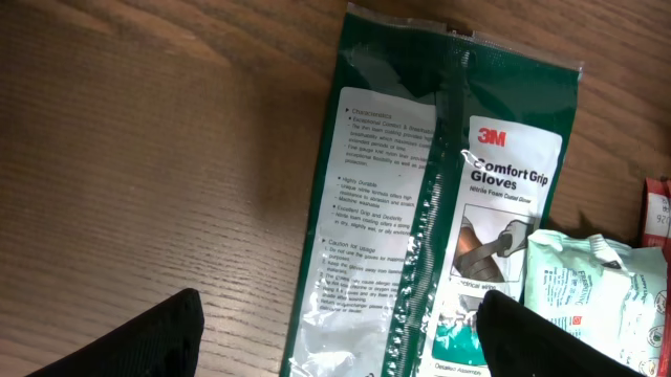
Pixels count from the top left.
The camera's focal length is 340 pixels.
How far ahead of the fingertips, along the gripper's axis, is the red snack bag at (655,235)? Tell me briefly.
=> 0.100 meters in the pointing direction.
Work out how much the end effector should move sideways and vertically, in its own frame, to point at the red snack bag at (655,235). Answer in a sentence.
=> Aligning the claw with the red snack bag at (655,235) in the gripper frame takes 0.192 meters to the right and 0.042 meters down.
